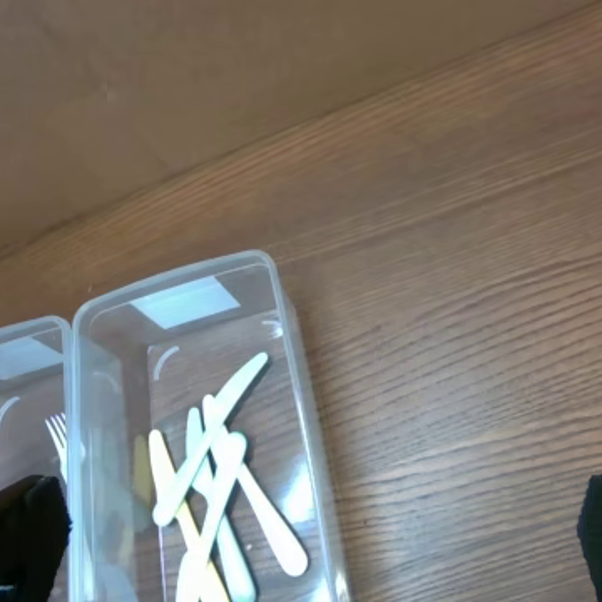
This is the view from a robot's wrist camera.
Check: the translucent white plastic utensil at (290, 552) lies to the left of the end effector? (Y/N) Y
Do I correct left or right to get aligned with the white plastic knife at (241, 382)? left
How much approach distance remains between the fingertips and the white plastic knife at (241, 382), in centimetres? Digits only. 34.8
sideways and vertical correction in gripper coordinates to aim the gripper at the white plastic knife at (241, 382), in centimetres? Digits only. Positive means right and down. [-7.1, 20.4]
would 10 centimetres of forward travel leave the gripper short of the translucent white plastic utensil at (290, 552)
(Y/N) Y
